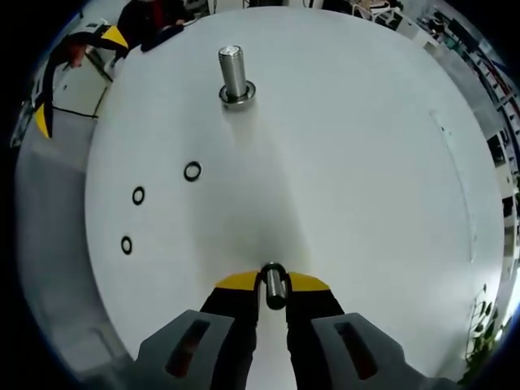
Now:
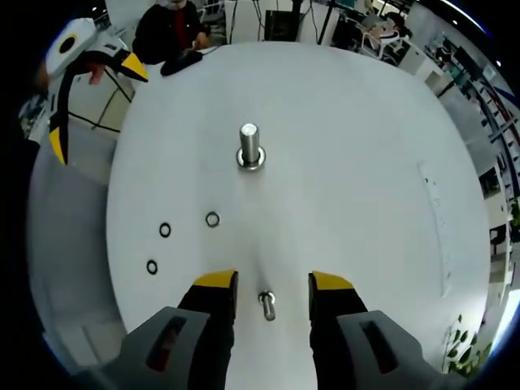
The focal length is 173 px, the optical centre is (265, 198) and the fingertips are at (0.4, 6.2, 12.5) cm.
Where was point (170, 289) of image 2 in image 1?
[148, 271]
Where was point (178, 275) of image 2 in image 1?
[156, 253]
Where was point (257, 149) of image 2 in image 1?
[245, 81]
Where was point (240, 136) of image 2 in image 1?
[220, 60]
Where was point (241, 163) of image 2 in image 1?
[226, 99]
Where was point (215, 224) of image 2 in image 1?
[196, 176]
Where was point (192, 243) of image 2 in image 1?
[170, 206]
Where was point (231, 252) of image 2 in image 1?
[218, 211]
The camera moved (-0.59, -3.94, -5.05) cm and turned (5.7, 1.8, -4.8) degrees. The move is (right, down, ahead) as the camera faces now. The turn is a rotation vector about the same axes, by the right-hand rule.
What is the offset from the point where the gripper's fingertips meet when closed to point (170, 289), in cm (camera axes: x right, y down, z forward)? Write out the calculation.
In image 1: (148, 271)
Lens distortion: too large to triangulate
Depth ≈ 16.6 cm
Right of the camera ≈ -11.7 cm
Down from the camera ≈ 11.1 cm
From the fingertips = (right, down, depth) - fingertips = (-11.7, 11.1, 16.6) - (0.4, 6.2, 12.5) = (-12.1, 4.9, 4.1) cm
If I closed now, would that point be between the fingertips? no
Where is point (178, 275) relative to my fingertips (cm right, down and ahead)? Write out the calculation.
In image 1: (156, 253)
Lens distortion: too large to triangulate
Depth ≈ 17.2 cm
Right of the camera ≈ -10.4 cm
Down from the camera ≈ 9.2 cm
From the fingertips = (right, down, depth) - fingertips = (-10.4, 9.2, 17.2) - (0.4, 6.2, 12.5) = (-10.8, 3.0, 4.7) cm
If I closed now, would that point be between the fingertips? no
